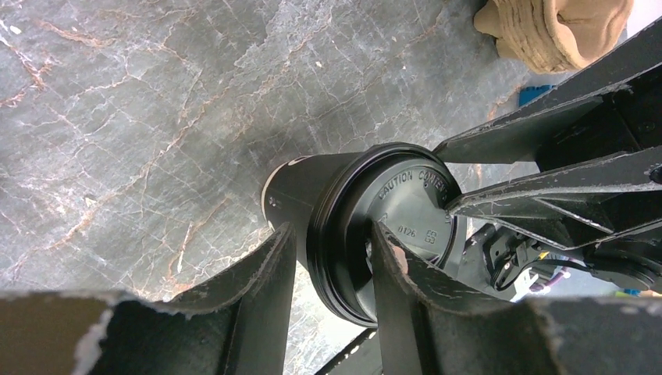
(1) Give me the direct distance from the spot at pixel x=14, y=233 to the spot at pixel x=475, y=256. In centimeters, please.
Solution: 38.1 centimeters
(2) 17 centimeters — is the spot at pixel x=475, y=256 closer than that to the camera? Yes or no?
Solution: no
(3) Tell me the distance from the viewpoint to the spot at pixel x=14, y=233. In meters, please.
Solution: 0.175 meters
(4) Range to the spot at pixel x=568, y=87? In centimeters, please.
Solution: 15.5 centimeters
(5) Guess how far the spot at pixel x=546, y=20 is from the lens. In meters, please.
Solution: 0.247 meters
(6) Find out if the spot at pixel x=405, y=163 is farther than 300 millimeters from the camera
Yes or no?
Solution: no
